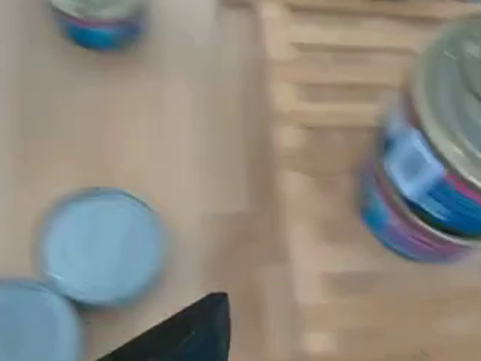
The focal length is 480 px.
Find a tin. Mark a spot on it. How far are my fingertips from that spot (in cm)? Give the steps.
Where the fingertips would meet: at (358, 320), depth ≈ 10.9 cm
Tin: at (97, 0), depth ≈ 40.0 cm
Forward = object depth - fingertip depth = 40.0 - 10.9 = 29.1 cm
Right of the fingertips ≈ -19.0 cm
Down from the fingertips ≈ -21.7 cm
Distance = √(forward² + right² + down²) = √(29.1² + (-19.0)² + (-21.7)²) = 41.0 cm
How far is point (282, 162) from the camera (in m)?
0.250
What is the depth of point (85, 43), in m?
0.419
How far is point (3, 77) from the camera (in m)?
0.400
